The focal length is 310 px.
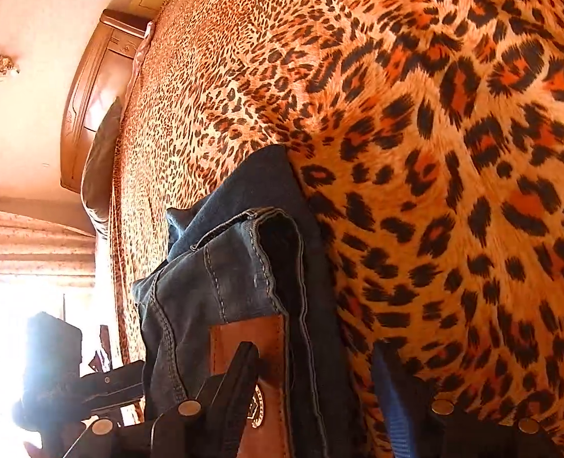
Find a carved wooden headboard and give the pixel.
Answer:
[100, 93]

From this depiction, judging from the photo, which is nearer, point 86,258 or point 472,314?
point 472,314

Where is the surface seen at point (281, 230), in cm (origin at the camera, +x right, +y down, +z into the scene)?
(0.0, 0.1, 12.9)

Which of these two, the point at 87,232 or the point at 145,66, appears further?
the point at 87,232

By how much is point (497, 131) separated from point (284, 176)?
97 millimetres

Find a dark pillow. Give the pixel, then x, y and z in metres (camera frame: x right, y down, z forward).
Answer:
[102, 173], at (-0.550, -0.185, 0.812)

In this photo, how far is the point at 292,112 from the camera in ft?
0.564

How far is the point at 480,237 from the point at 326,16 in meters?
0.166

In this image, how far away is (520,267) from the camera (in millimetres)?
71

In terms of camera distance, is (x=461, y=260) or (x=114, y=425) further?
(x=461, y=260)

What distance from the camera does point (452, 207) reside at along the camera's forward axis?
93mm

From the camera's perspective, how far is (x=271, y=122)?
7.31 inches

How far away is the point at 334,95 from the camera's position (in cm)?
14.7

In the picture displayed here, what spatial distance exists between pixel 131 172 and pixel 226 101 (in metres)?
0.403

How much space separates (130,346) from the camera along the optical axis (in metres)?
0.465

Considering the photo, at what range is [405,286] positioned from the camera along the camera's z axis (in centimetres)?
10.2

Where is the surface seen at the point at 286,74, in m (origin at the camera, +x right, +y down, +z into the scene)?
(0.001, -0.102, 0.183)

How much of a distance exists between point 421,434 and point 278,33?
0.250 metres

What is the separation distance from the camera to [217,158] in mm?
239
